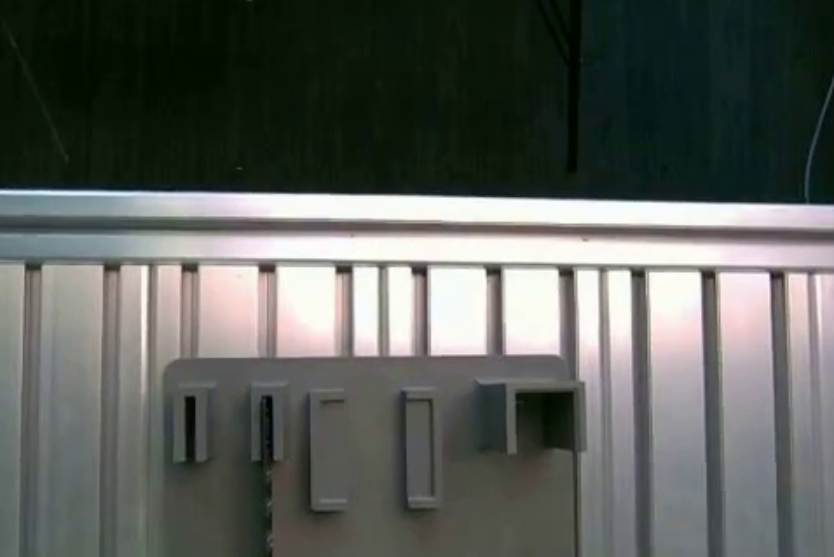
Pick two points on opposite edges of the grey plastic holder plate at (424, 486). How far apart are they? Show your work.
Real span ≈ 20.7 cm
Edge pixels: (164, 537), (574, 529)
Span in pixels = √((574 − 164)² + (537 − 529)²) = 410 px
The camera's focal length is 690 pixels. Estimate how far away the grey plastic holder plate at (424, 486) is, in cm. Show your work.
Depth = focal length × real span / span in pixels = 690 × 20.7 / 410 = 34.8 cm
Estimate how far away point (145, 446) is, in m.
0.347
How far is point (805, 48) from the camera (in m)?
1.253
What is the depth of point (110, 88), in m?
1.150
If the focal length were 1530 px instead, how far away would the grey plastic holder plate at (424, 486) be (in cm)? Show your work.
Depth = focal length × real span / span in pixels = 1530 × 20.7 / 410 = 77.2 cm
